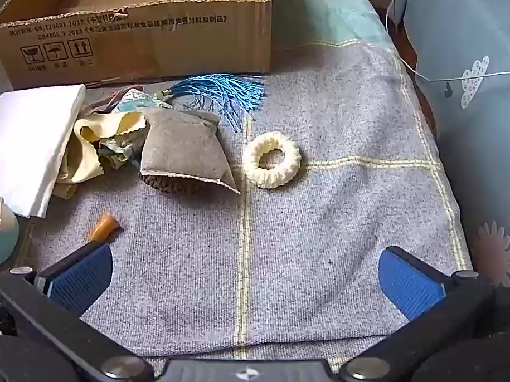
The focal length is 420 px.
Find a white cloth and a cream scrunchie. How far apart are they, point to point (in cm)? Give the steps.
White cloth: pixel (11, 157), depth ≈ 27.7 cm
Cream scrunchie: pixel (283, 172), depth ≈ 29.1 cm
Gap across the image ≈ 20.3 cm
Depth gap = 29.1 − 27.7 = 1.4 cm
Distance = √(gap across the image² + depth gap²) = √(20.3² + 1.4²) = 20.3 cm
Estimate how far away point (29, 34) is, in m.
0.316
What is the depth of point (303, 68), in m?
0.378
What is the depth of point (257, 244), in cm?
26.5
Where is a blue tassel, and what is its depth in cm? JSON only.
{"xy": [225, 94], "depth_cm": 35.5}
